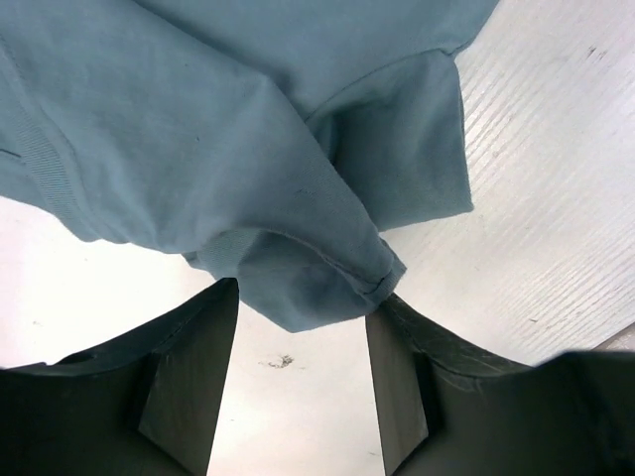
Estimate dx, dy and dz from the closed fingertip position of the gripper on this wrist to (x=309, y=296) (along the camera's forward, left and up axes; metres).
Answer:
(0.011, -0.004, -0.004)

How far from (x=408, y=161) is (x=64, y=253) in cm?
18.7

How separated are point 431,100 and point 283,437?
26.1cm

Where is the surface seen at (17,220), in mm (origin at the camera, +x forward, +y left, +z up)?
(201, 156, 12)

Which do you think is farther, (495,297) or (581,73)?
(495,297)

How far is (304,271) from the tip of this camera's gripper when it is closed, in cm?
1.1

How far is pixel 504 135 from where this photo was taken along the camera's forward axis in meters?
0.15

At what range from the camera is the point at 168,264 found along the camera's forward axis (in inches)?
8.19

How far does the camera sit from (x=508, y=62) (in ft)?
0.46

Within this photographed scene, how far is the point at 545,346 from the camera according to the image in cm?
21.5

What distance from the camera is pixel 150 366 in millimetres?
74

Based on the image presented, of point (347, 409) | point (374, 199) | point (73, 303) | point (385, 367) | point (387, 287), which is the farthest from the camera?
point (347, 409)

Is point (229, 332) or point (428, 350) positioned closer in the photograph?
point (428, 350)

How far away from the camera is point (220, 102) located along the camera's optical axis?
0.465ft

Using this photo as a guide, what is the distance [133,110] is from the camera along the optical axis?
0.15 metres

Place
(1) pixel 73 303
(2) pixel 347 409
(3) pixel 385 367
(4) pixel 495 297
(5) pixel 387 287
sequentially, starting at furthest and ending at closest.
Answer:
(2) pixel 347 409 > (1) pixel 73 303 > (4) pixel 495 297 > (5) pixel 387 287 > (3) pixel 385 367

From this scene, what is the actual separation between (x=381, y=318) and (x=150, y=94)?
0.12 meters

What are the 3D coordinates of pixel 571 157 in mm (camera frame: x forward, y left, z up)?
(156, -105, 35)

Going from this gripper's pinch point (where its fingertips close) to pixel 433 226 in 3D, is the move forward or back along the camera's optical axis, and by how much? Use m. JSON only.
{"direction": "forward", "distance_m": 0.030}

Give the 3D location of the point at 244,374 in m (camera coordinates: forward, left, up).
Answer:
(0.255, 0.045, -0.086)

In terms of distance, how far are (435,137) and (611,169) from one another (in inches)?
3.06

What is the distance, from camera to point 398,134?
14.6cm

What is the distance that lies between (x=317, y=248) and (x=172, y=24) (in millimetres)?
95

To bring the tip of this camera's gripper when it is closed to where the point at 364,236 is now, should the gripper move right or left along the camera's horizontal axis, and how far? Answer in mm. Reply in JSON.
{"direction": "right", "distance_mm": 23}

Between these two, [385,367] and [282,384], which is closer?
[385,367]

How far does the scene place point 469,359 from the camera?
7.4cm

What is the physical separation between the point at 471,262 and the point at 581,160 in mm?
63
